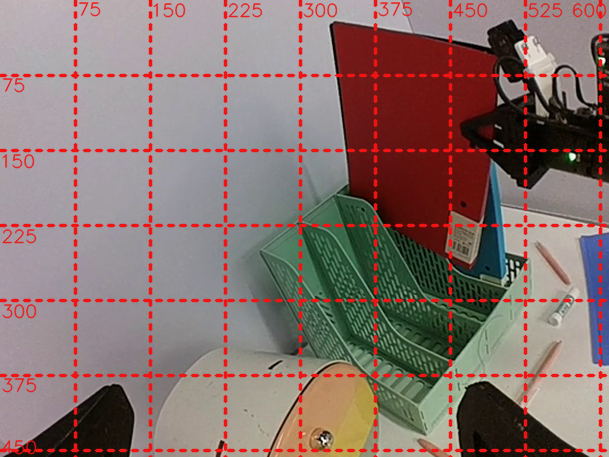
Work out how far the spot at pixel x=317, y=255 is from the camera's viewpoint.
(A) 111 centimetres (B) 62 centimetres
(B)
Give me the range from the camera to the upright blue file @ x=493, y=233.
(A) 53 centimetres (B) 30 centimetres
(A)
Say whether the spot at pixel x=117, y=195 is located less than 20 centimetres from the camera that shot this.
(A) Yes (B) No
(B)
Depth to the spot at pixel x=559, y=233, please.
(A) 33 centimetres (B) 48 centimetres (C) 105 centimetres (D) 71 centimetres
(D)
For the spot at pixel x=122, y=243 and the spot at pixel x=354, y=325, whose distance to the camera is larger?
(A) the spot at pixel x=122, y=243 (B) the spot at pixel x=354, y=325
(B)
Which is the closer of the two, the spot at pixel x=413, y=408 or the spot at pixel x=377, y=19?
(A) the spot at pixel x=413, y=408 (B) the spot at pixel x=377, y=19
(A)
